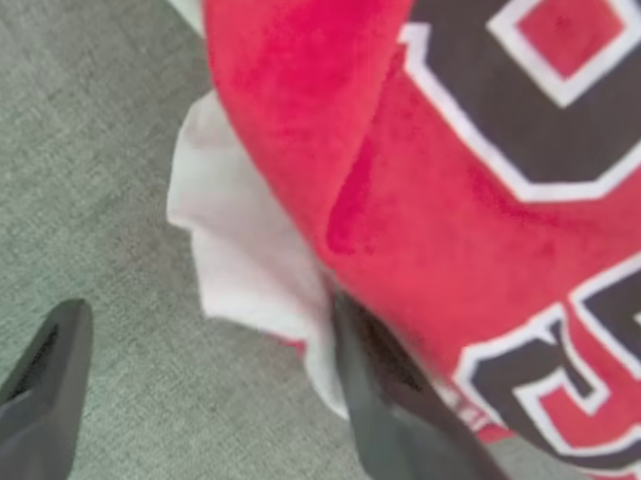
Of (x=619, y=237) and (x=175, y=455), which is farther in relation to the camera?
(x=175, y=455)

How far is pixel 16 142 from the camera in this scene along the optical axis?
0.349 feet

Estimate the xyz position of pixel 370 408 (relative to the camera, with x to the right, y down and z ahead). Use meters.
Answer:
(0.007, 0.024, 0.086)

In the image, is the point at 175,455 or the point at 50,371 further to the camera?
the point at 175,455

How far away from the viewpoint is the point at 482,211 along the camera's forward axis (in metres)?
0.094

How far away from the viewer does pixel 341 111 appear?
0.079m

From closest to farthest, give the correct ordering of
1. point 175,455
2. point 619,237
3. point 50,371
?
point 50,371 → point 619,237 → point 175,455

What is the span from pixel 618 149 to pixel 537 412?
4.3cm

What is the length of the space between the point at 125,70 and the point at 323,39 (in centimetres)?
5.2

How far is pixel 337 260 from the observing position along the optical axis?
0.287ft

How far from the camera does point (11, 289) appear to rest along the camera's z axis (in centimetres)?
11.2

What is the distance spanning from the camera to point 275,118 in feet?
0.259

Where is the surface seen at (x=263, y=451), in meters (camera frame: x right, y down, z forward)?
(-0.014, 0.051, 0.143)

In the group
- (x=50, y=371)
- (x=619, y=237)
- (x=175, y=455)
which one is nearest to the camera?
(x=50, y=371)

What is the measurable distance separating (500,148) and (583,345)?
0.035 m

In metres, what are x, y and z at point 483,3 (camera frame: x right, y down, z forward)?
(0.023, -0.034, 0.088)

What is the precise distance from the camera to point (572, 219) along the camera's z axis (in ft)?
0.319

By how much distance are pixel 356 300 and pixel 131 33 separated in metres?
0.067

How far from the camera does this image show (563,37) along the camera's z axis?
0.296 feet

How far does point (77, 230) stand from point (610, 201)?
9.4 cm

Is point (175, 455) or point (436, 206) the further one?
point (175, 455)

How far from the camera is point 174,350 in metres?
0.127

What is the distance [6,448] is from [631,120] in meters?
0.097
